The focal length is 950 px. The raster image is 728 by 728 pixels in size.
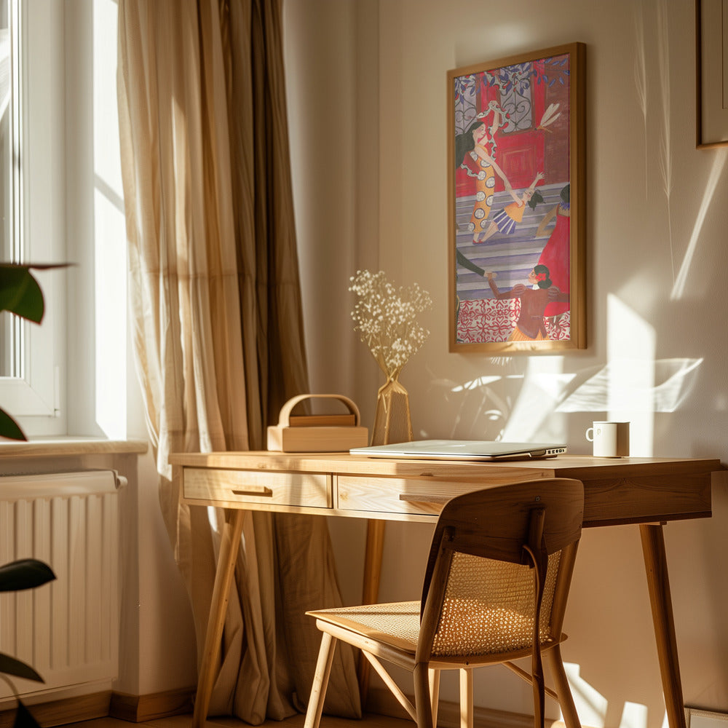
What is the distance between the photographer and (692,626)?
2.13 meters

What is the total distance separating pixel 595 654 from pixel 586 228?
3.39ft

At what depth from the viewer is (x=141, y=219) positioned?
2449 millimetres

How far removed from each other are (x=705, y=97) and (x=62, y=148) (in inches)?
67.7

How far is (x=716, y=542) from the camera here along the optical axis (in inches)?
82.6

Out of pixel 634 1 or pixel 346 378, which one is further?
pixel 346 378

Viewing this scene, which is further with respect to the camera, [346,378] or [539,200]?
[346,378]

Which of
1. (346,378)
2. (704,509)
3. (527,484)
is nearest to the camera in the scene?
(527,484)

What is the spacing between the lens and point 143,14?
2459 millimetres

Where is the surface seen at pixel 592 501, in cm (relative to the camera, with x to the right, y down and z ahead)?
(43, 26, 178)

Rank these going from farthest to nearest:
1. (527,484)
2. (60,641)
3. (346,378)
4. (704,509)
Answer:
(346,378), (60,641), (704,509), (527,484)

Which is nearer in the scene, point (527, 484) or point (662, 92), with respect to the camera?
point (527, 484)

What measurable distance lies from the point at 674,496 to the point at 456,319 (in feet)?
2.66

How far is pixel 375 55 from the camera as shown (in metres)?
2.77

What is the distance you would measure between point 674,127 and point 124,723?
204 centimetres

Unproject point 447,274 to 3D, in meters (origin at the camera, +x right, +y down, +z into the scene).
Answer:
(0.23, -0.24, 2.57)

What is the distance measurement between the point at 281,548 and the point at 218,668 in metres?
0.36

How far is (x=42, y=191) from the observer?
2.63m

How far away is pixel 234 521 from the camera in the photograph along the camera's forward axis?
2.35 metres

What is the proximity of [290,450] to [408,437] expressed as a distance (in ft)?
1.02

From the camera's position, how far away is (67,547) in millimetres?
2373

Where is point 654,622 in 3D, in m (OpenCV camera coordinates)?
(0.62, 0.55, 2.02)

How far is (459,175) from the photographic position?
2.54 m
